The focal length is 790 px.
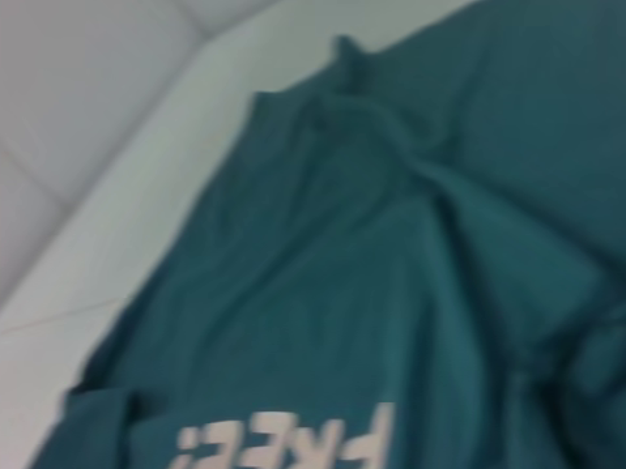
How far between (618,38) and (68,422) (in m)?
0.463

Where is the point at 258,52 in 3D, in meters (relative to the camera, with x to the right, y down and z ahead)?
(-0.073, -0.242, 1.055)

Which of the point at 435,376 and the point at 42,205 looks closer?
the point at 435,376

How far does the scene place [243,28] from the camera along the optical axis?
1.199 m

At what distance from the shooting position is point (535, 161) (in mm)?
475

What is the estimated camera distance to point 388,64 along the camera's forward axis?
722 mm

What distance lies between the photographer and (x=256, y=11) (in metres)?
1.208

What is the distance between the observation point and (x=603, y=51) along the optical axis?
512 millimetres

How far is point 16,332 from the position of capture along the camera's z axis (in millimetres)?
867

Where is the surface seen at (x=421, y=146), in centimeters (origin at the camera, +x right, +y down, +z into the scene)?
(7.8, -6.3, 56.6)

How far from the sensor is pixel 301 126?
751mm

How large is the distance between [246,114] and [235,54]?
10.06 inches

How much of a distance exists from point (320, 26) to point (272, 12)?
0.227 metres

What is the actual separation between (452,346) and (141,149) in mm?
766

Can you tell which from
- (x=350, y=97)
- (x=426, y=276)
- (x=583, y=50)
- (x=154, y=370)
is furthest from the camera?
(x=350, y=97)

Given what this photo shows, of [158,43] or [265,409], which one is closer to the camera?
[265,409]

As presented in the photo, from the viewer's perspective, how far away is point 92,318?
75.5 cm

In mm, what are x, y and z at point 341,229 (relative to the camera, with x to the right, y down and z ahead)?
(21, -4, 568)

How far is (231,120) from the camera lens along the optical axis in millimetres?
918

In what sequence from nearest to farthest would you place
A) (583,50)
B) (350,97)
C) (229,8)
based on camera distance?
(583,50)
(350,97)
(229,8)

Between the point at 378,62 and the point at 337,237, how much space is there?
0.802 ft

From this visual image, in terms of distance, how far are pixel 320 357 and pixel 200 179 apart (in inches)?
16.09

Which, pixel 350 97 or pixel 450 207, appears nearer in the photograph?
pixel 450 207
